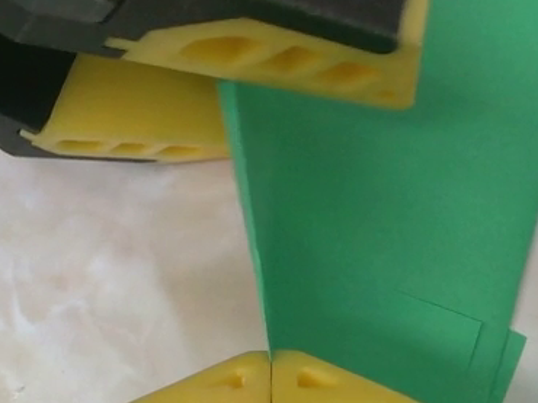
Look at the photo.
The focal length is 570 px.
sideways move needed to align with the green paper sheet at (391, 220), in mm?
right: 28 millimeters
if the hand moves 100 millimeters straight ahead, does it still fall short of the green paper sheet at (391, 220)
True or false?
false
